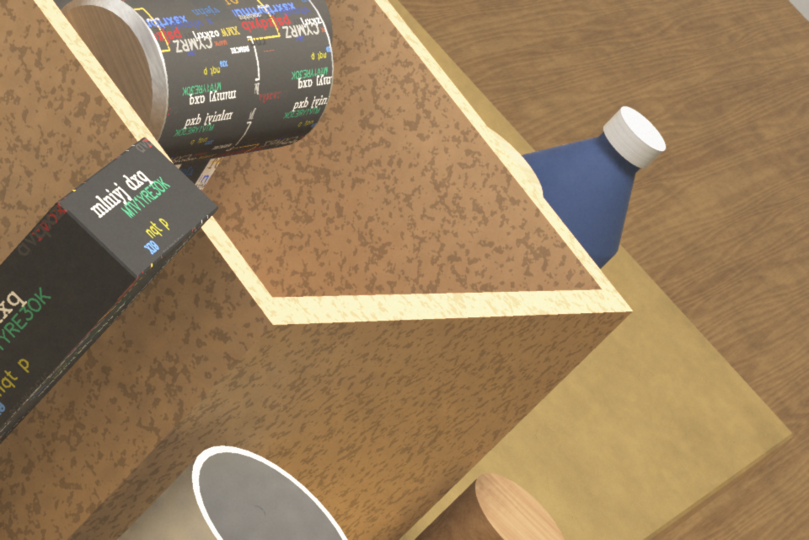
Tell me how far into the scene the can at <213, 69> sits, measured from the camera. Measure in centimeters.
Approx. 126 centimetres
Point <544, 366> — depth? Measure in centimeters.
Approx. 139 centimetres
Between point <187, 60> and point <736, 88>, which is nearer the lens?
Point <187, 60>
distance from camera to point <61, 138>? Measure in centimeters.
Approx. 120 centimetres
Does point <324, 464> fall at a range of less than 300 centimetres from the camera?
Yes
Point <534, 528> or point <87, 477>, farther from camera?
Point <534, 528>
